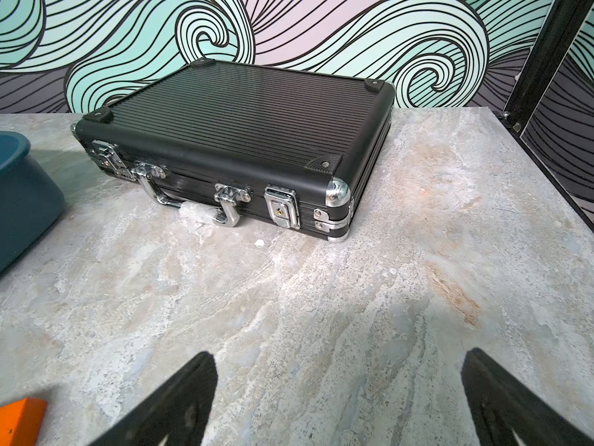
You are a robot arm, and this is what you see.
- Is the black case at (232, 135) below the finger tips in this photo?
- no
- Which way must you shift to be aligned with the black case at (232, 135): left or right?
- left
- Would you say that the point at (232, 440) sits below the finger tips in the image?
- yes
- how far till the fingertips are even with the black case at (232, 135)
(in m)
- ~0.187 metres
